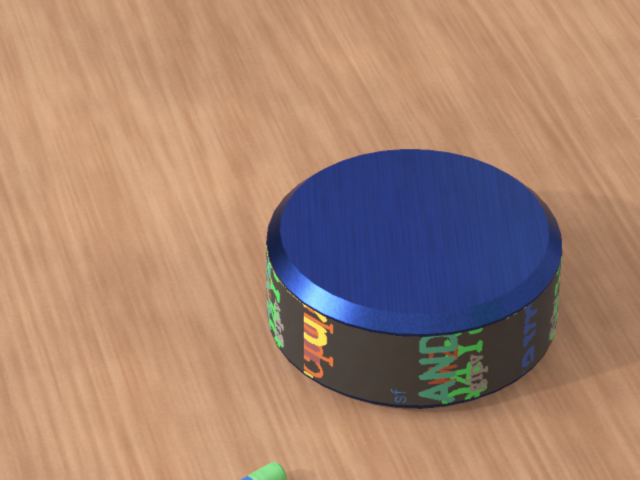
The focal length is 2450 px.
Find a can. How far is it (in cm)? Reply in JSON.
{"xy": [413, 278], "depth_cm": 68.2}
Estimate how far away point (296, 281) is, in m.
0.68
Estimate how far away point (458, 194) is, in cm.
71.2
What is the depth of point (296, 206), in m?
0.71
